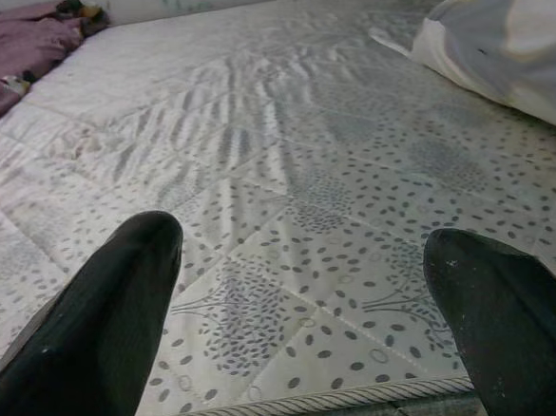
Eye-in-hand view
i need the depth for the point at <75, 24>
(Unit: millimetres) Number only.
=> 1162
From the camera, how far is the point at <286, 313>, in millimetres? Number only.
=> 285
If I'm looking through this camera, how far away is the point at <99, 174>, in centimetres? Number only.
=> 50.2
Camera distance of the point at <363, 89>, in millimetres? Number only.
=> 610
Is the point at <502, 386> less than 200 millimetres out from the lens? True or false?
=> true
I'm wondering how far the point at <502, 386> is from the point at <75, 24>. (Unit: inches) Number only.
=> 54.9
